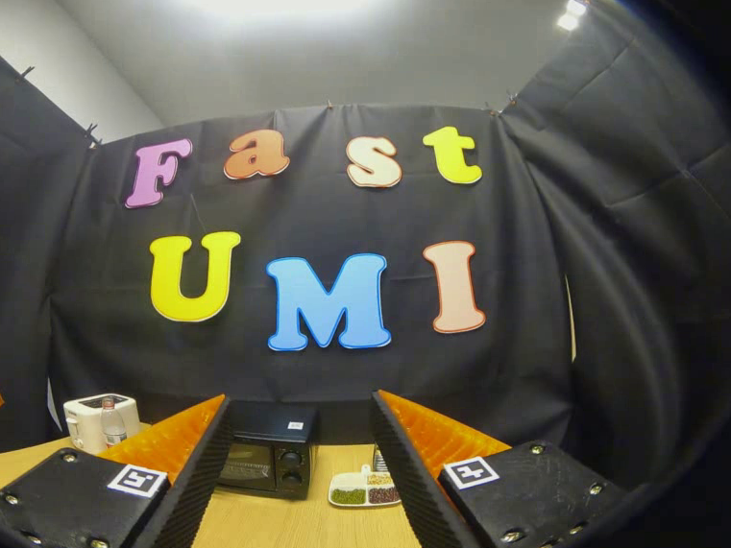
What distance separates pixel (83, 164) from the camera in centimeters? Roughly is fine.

80 cm.

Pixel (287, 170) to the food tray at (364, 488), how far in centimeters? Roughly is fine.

I'd say 114 cm.

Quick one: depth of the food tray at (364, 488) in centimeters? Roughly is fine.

52 cm, roughly.

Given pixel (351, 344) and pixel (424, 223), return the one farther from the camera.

Pixel (424, 223), it's more distant.

